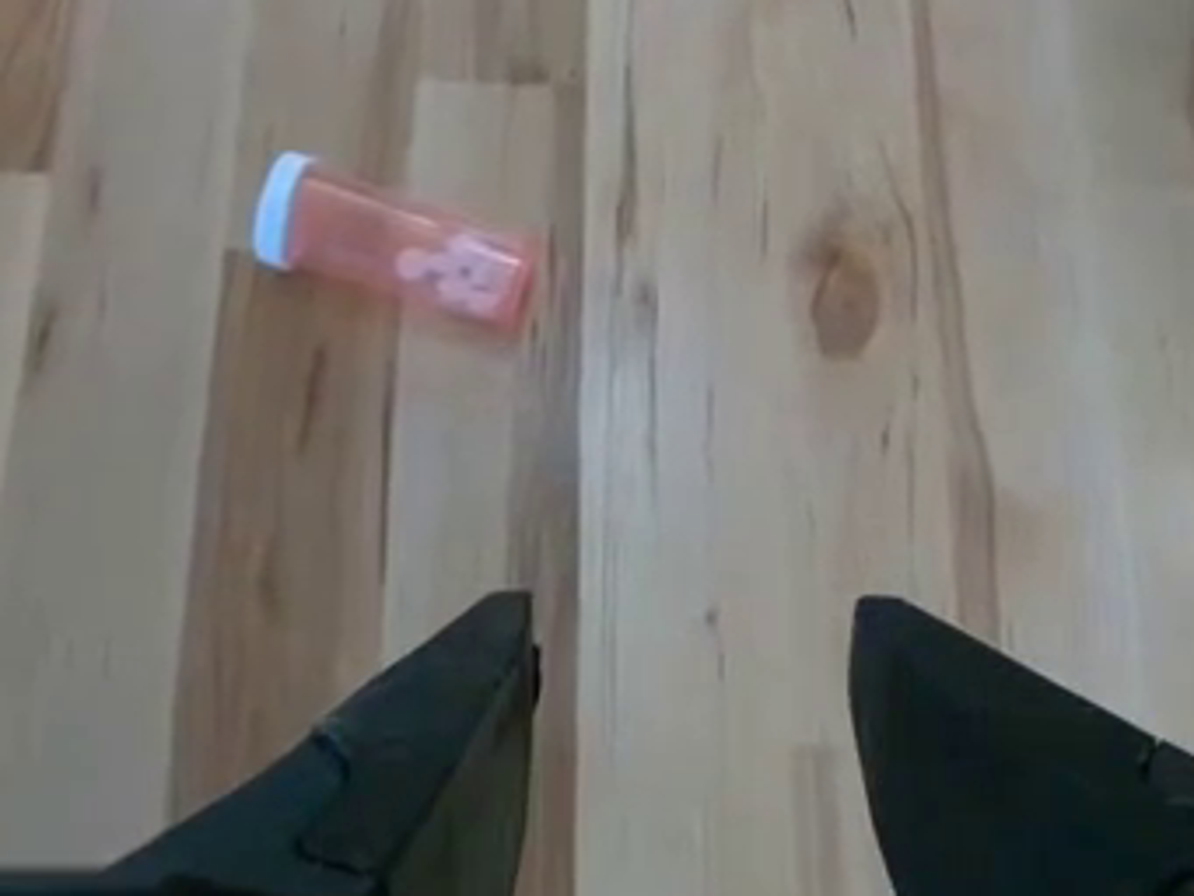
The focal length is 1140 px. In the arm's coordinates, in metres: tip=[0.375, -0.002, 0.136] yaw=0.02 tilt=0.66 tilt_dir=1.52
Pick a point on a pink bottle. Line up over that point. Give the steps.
Pink bottle: at (400, 243)
Spot straight below the gripper: (625, 747)
Error right in the image ≈ -0.053 m
Error up in the image ≈ 0.113 m
Image right, in the arm's axes = (cos(yaw), sin(yaw)) = (cos(0.02), sin(0.02)) = (1.000, 0.020)
Image up, in the arm's axes = (-sin(yaw), cos(yaw)) = (-0.020, 1.000)
Move = error right × image right + error up × image up = -0.053 × (1.000, 0.020) + 0.113 × (-0.020, 1.000) = (-0.055, 0.112) m
Goal = tip + move = (0.375, -0.002) + (-0.055, 0.112) = (0.320, 0.110) m
Distance to move = √((-0.055)² + 0.112²) = 0.125 m
Lined up before moving (within 0.02 m)? 0.125 ≥ 0.02, so no
